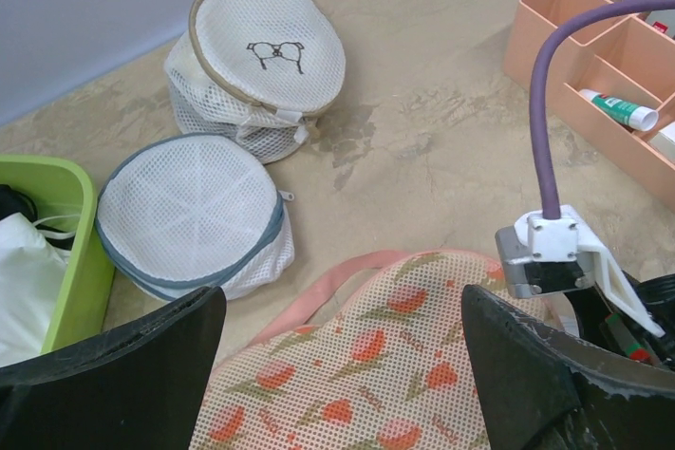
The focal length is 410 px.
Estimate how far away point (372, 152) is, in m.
0.442
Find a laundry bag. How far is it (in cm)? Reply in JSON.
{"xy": [195, 229], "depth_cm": 38.6}
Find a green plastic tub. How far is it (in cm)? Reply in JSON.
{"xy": [49, 178], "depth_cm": 39.5}
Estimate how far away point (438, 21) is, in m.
0.519
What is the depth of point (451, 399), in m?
0.292
